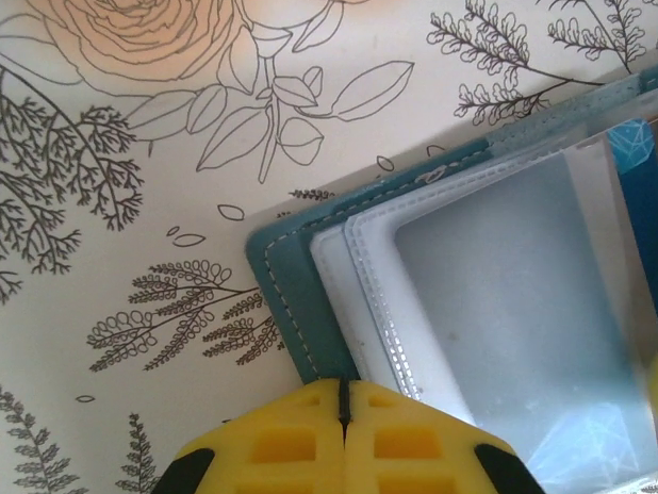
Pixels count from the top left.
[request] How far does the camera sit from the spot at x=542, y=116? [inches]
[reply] Its depth is about 4 in.
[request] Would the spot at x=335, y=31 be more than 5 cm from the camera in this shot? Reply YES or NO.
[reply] YES
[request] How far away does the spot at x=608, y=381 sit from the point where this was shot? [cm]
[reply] The spot at x=608, y=381 sits about 10 cm away.
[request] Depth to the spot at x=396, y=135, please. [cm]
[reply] Depth: 9 cm.
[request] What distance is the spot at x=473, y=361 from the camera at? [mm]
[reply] 95 mm, roughly.
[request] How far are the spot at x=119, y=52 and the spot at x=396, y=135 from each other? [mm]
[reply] My estimate is 57 mm.
